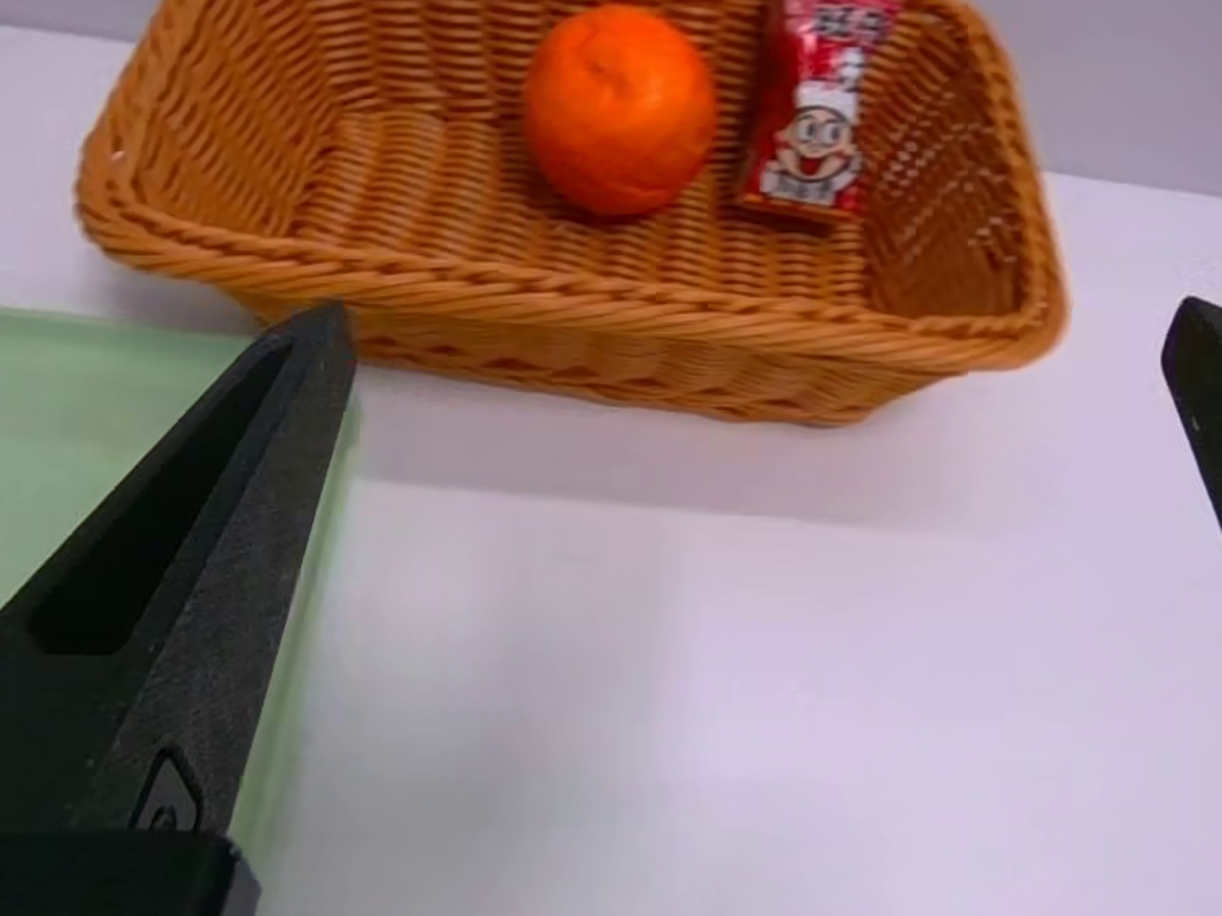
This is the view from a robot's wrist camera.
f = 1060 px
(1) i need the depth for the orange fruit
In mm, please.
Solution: 363 millimeters
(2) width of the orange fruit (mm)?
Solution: 70 millimeters
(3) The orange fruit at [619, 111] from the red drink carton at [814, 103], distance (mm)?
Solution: 72 millimeters
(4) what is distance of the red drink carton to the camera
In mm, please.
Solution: 382 millimeters
